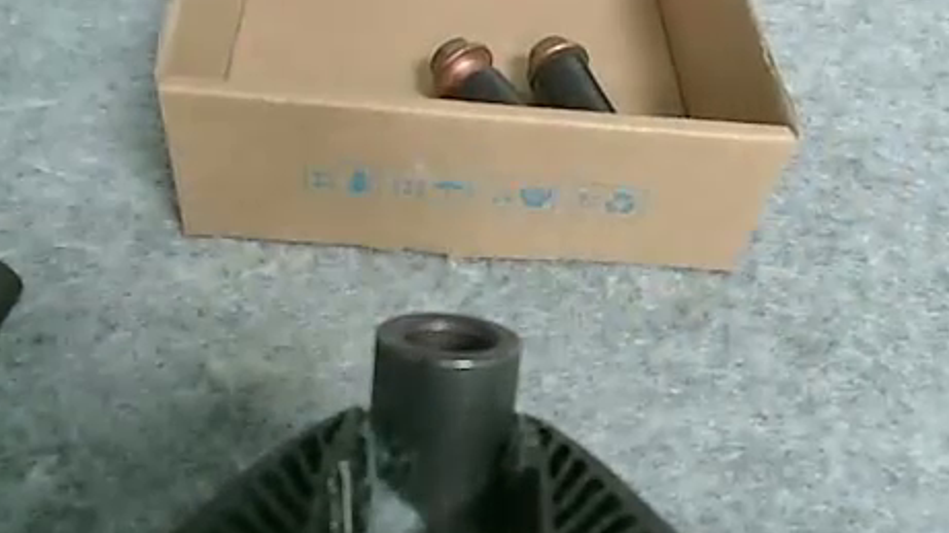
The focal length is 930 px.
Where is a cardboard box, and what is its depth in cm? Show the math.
Position in the image: (462, 190)
Opposite edges: (170, 5), (771, 55)
Span in pixels = sqrt((771 - 170)^2 + (55 - 5)^2) = 603 px
Physical span: about 15.4 cm
Depth = focal length * physical span / span in pixels = 930 * 15.4 / 603 = 23.8 cm
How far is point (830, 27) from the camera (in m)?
0.349
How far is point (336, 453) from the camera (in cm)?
11.6
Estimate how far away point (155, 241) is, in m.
0.239
